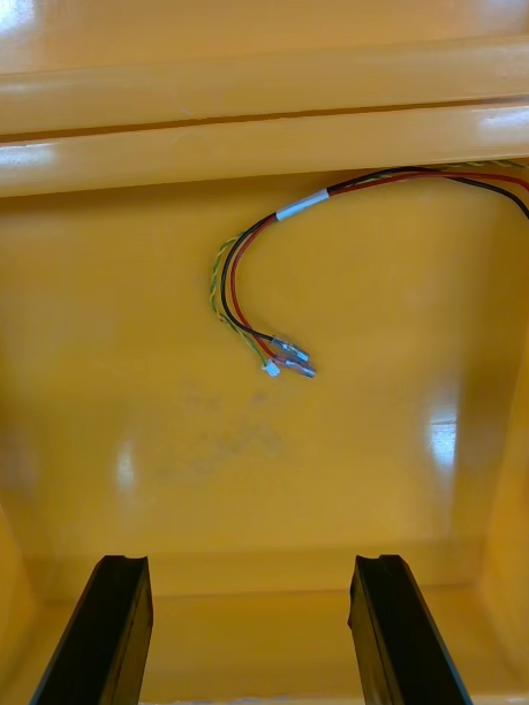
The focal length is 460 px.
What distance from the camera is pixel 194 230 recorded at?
0.21 metres

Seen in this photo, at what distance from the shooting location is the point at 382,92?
128 millimetres

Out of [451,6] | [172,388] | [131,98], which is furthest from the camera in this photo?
[172,388]

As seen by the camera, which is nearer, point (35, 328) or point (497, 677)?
point (35, 328)

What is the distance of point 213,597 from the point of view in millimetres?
311

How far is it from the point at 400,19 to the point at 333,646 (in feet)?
1.10

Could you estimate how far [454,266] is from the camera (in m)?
0.22

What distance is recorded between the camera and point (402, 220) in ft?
0.68

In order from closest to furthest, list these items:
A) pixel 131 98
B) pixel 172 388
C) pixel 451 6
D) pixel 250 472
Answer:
pixel 131 98 → pixel 451 6 → pixel 172 388 → pixel 250 472

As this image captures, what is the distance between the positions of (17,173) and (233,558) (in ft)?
0.83

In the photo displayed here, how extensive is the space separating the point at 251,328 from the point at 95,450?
0.12 m

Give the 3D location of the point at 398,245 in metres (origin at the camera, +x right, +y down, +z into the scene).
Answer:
(0.062, -0.050, 0.212)

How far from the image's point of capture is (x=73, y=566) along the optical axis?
0.974 ft

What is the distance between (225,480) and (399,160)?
0.20 meters

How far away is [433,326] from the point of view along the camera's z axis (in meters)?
0.23

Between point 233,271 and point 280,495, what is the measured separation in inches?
5.54

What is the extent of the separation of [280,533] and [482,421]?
13.9cm

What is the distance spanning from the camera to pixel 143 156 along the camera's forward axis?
0.436ft

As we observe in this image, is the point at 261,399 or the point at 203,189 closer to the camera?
the point at 203,189

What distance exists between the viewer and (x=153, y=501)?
274mm

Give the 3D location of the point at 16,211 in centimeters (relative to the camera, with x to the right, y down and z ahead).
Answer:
(-11.1, -6.3, 19.9)

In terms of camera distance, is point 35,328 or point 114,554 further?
point 114,554

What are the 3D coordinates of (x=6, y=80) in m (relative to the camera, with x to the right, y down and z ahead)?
(-0.073, -0.077, 0.125)
